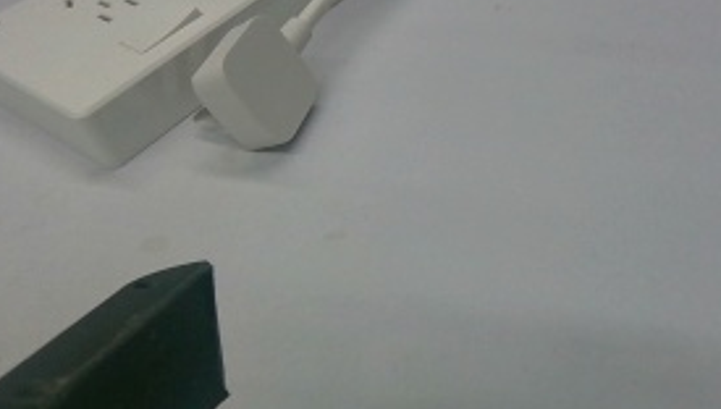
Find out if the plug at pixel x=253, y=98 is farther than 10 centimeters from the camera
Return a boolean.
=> true
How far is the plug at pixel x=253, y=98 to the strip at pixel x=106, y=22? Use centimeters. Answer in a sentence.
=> The distance is about 8.2 centimeters.
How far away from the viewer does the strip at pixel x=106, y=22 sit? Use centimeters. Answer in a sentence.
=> I'd estimate 24.0 centimeters.
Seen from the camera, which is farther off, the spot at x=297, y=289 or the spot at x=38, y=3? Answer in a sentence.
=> My answer is the spot at x=38, y=3.
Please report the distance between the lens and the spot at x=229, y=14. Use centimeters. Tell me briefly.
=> Looks like 23.4 centimeters.
